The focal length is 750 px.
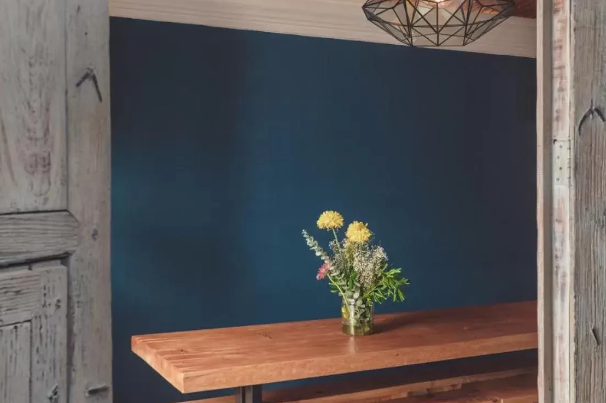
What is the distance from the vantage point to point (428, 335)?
3335 mm

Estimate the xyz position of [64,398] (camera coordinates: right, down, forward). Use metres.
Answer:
(-0.42, 0.35, 1.36)

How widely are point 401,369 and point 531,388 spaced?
1.30 meters

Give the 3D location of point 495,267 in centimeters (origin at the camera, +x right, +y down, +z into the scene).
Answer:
(137, 47, 527)

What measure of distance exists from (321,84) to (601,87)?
2996 millimetres

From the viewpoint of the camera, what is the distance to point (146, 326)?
13.4 ft

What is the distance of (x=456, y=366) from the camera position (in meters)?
4.08

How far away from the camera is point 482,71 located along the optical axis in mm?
5172

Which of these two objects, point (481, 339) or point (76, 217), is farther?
point (481, 339)

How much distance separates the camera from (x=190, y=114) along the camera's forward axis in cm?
416

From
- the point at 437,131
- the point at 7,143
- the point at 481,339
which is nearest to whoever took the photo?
the point at 7,143

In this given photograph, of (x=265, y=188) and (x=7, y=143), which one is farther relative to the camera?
(x=265, y=188)

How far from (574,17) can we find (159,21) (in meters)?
2.84

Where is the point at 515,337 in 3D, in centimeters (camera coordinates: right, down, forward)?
(95, 61, 331)

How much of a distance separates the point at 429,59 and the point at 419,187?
861mm

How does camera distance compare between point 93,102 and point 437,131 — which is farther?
point 437,131

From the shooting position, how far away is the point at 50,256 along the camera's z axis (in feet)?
4.42

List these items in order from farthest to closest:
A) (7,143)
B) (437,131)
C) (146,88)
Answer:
(437,131) → (146,88) → (7,143)

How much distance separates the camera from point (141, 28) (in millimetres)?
4021

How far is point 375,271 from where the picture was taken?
336cm

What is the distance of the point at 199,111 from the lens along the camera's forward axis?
4.19 metres

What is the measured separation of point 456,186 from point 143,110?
7.25 feet

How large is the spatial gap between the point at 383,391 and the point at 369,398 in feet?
0.24
